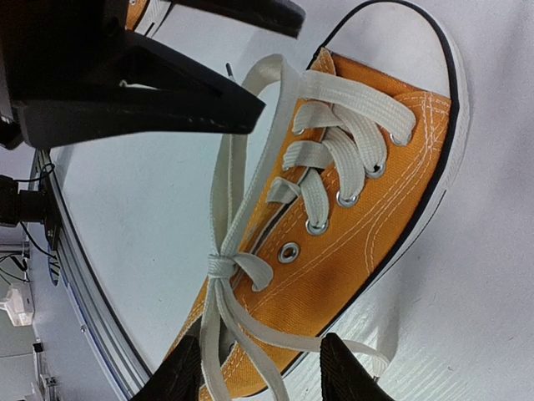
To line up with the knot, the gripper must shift left.
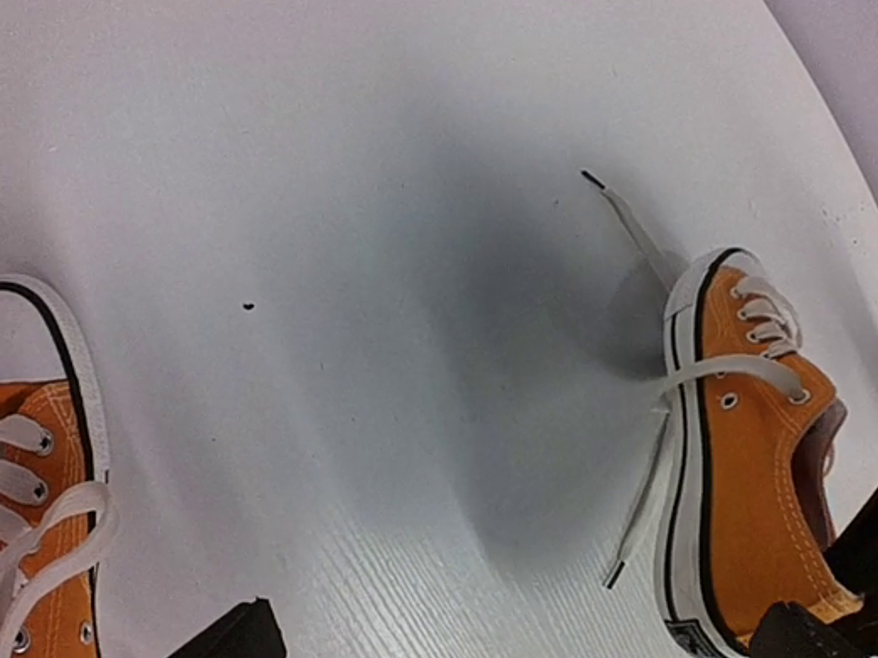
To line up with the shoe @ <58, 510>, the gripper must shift left.
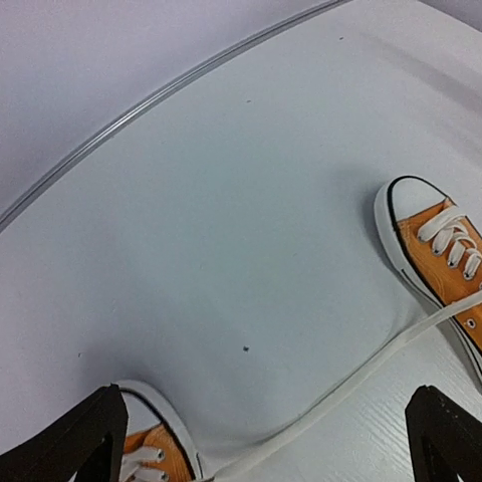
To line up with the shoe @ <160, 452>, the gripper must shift left.
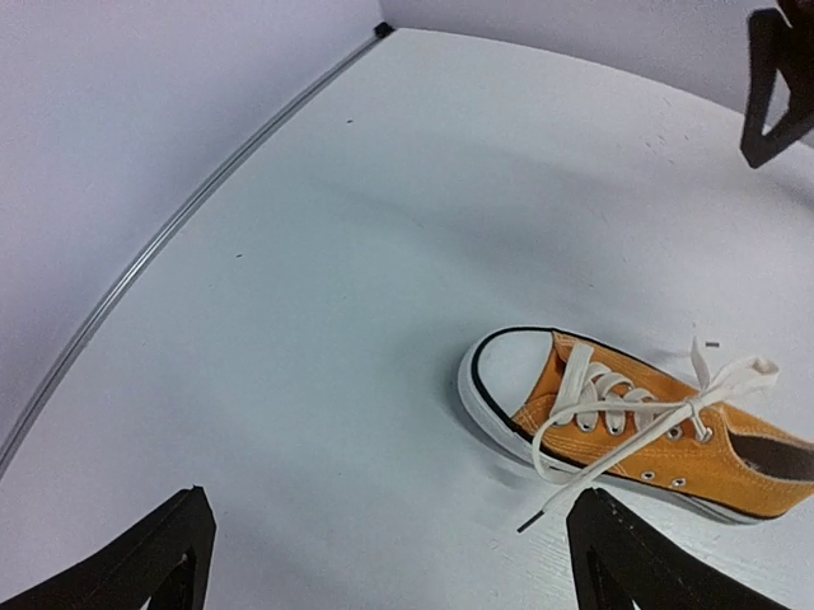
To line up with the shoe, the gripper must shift right.
